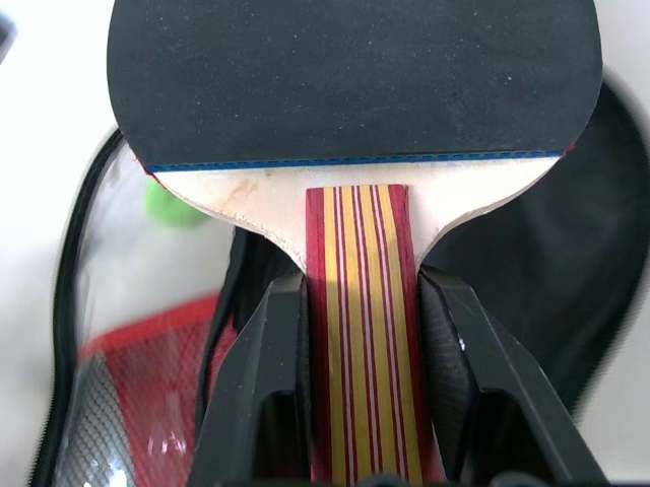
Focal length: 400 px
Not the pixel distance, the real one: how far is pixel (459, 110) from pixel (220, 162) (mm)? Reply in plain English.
The actual distance between pixel (459, 110) and pixel (220, 162) is close to 64 mm.
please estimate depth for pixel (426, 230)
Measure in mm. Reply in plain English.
From where the picture was taken, pixel (426, 230) is about 95 mm away.
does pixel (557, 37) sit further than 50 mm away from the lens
yes
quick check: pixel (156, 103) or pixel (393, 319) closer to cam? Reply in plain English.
Comparing pixel (156, 103) with pixel (393, 319), the nearer to the camera is pixel (393, 319).
